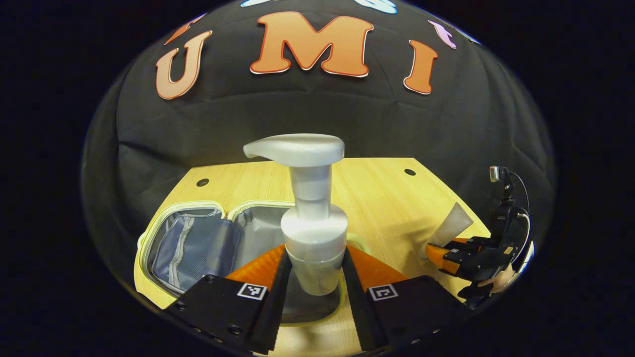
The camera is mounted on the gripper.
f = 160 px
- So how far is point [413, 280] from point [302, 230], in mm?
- Straight line: 83 millimeters.
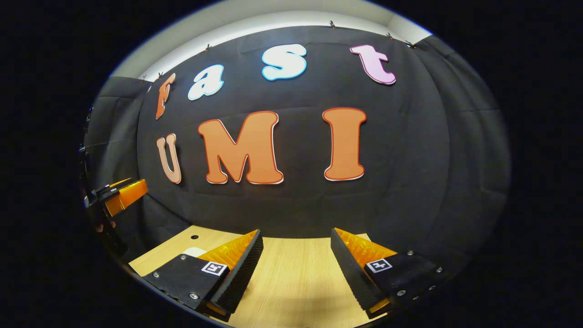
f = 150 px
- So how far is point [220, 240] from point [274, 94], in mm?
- Straight line: 895 millimeters.
